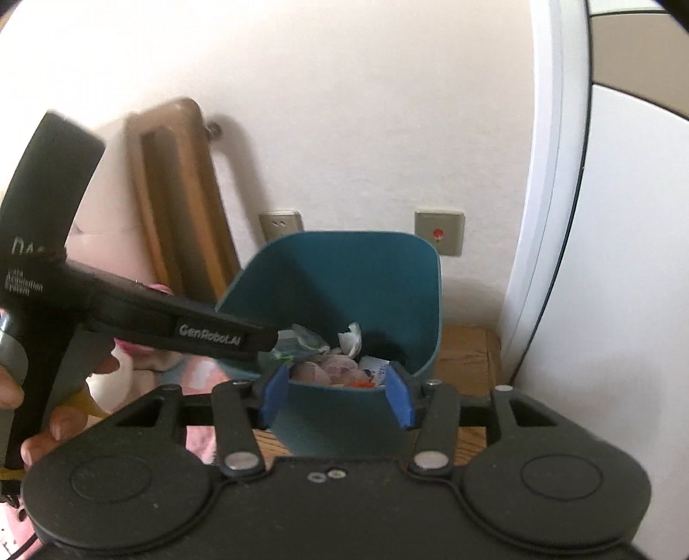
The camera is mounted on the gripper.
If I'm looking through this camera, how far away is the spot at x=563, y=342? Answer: Somewhere near 0.386 m.
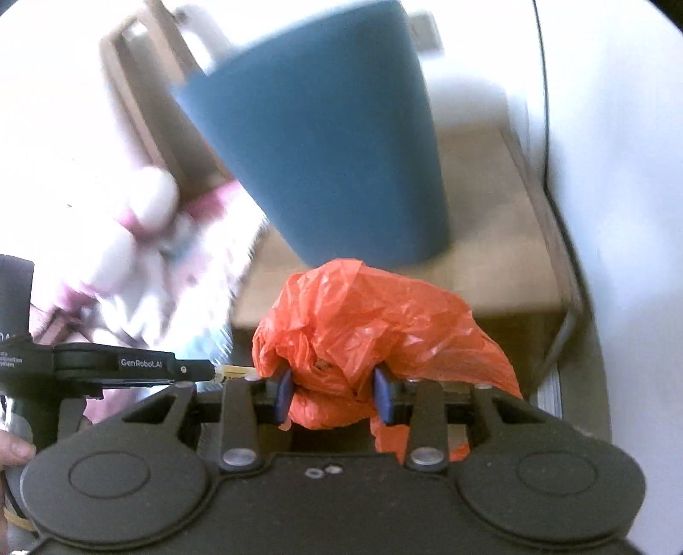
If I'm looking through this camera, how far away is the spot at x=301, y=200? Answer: Somewhere near 0.308 m.
